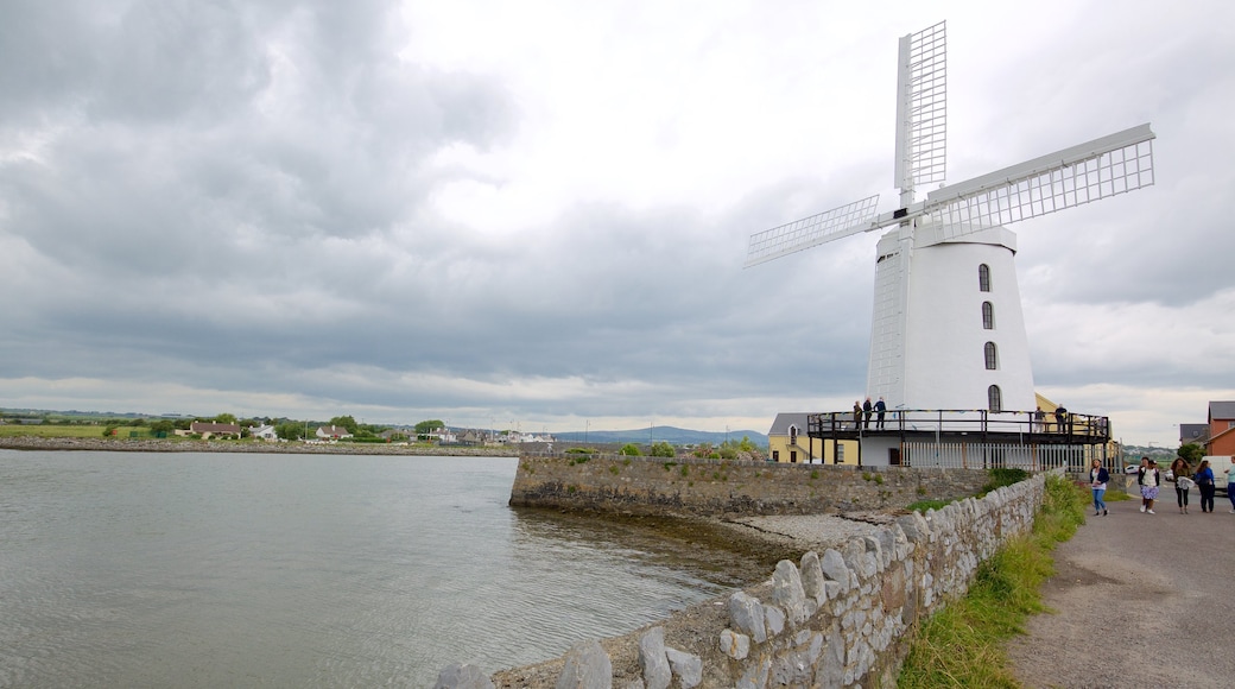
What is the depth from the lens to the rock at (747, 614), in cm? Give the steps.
Edge pixels: (747, 594), (752, 640)
Physical size across the view ≈ 27.5 cm
Size in pixels = √((752 − 747)² + (640 − 594)²) = 46 px
Focal length ≈ 680 px
Depth = focal length × physical size / size in pixels = 680 × 27.5 / 46 = 406.5 cm
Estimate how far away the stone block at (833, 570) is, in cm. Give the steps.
Edge pixels: (825, 549), (846, 592)
Physical size across the view ≈ 34.8 cm
Size in pixels = √((846 − 825)² + (592 − 549)²) = 48 px
Depth = focal length × physical size / size in pixels = 680 × 34.8 / 48 = 493.0 cm
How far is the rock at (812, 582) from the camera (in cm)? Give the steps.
Edge pixels: (806, 552), (819, 605)
Physical size across the view ≈ 37.6 cm
Size in pixels = √((819 − 806)² + (605 − 552)²) = 55 px
Depth = focal length × physical size / size in pixels = 680 × 37.6 / 55 = 464.9 cm
